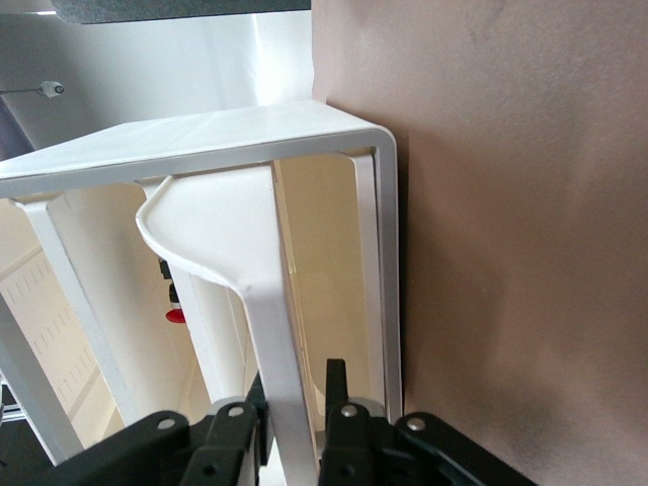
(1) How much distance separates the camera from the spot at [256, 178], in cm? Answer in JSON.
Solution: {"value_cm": 22.5}
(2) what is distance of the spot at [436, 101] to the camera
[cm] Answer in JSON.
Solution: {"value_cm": 19.9}
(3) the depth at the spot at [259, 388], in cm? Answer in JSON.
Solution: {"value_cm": 13.5}
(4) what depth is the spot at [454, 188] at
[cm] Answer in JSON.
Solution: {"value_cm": 19.2}
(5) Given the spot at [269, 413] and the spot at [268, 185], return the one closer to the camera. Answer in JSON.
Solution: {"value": "spot at [269, 413]"}
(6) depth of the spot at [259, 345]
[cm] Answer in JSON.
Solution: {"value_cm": 12.6}
